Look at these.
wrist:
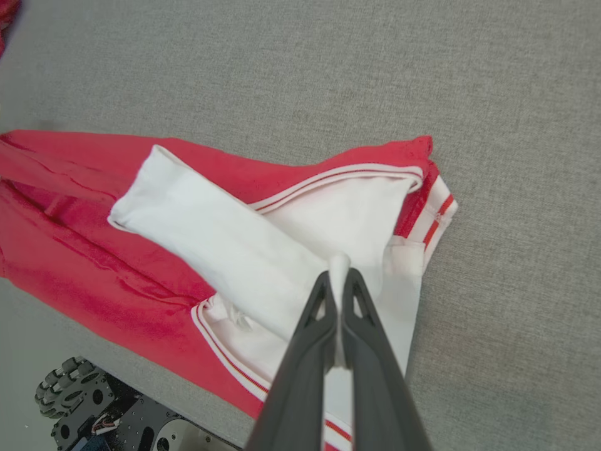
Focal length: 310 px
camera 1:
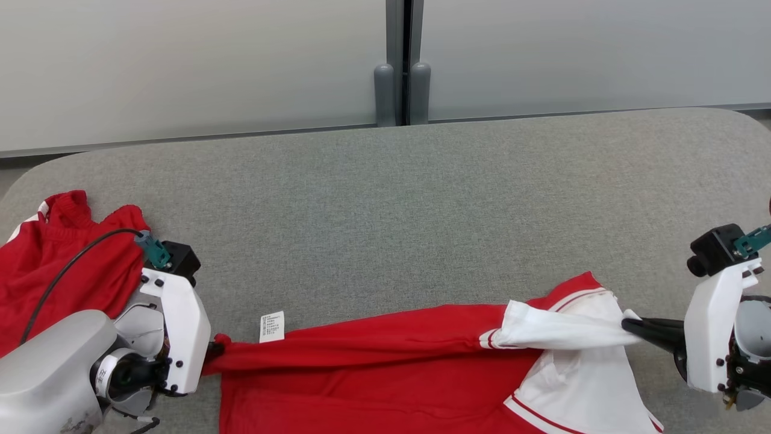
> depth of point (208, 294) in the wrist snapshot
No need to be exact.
I'd say 203 mm.
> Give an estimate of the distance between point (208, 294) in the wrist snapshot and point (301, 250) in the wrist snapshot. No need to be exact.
Approximately 101 mm.
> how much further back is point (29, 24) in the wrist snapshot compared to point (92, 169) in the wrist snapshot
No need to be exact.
Roughly 118 mm.
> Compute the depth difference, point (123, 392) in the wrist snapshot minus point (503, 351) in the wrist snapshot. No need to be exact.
The gap is 92 mm.
